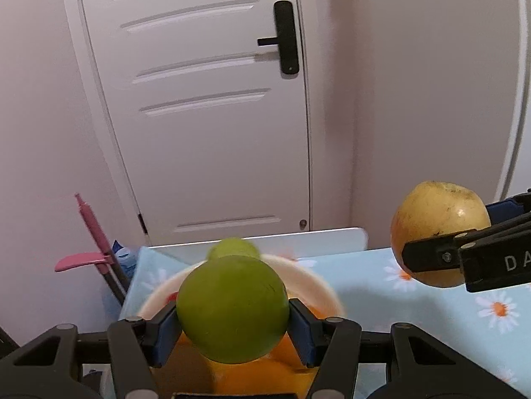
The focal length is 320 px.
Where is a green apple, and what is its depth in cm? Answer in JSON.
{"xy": [233, 309], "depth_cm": 11.9}
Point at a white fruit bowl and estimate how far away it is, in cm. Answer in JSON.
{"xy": [317, 285], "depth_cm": 30.6}
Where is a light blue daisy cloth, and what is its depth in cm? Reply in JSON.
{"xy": [451, 322], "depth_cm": 27.0}
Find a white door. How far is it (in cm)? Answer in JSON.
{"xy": [205, 89], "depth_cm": 106.7}
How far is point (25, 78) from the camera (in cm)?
67.9
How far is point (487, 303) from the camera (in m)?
0.275
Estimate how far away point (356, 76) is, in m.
0.998
